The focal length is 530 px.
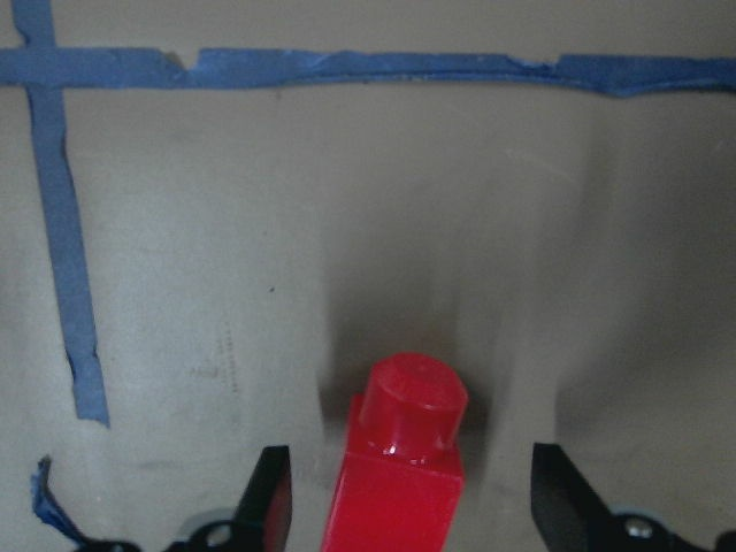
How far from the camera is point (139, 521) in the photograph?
17.9 centimetres

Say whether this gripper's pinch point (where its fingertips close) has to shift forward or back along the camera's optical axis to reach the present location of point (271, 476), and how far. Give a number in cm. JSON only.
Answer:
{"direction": "back", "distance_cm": 2.7}

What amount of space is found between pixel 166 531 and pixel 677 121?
198 mm

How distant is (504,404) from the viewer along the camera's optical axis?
0.161 m

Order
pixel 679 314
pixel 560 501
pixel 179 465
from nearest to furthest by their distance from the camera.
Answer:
pixel 560 501 < pixel 679 314 < pixel 179 465

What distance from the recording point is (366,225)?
0.146m

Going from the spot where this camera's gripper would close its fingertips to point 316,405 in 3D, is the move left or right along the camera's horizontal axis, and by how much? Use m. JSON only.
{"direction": "left", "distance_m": 0.028}

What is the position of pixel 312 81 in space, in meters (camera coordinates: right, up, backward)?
(-0.015, 0.049, -0.135)

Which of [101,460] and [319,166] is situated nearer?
[319,166]

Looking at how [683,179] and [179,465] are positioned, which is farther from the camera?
[179,465]

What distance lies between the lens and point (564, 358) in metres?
0.155

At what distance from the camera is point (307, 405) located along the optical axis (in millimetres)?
163

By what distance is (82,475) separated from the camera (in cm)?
17.4

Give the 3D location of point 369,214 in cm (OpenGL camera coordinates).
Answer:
(0.0, 1.7, -14.5)

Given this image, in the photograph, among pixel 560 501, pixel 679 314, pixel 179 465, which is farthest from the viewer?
pixel 179 465

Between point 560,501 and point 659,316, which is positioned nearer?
point 560,501

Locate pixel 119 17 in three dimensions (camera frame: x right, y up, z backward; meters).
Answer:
(-0.062, 0.064, -0.132)

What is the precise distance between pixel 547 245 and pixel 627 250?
0.070ft

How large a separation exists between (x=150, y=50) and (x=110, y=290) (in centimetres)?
6.7

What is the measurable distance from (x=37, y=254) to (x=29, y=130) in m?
0.034

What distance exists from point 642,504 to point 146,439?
0.520 feet

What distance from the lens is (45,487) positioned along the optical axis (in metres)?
0.176

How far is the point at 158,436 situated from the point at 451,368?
9.4cm

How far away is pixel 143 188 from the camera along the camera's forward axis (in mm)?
145

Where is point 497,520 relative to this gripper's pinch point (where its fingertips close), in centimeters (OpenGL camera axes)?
(2.9, -2.2, -1.3)

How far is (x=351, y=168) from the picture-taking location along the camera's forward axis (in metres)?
0.141

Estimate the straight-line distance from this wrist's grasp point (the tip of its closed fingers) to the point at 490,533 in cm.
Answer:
4.1
